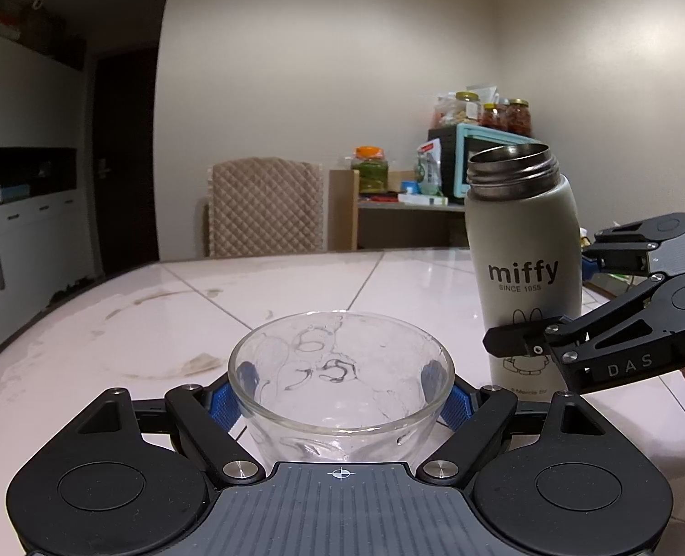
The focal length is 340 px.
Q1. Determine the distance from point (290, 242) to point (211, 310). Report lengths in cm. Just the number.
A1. 87.1

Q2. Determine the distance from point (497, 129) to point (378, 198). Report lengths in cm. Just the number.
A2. 58.7

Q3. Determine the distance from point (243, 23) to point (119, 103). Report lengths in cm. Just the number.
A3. 185.2

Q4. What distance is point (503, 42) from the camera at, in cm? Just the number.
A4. 125.0

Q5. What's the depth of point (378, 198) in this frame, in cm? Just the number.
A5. 111.8

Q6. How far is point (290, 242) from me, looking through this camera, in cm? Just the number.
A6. 122.6

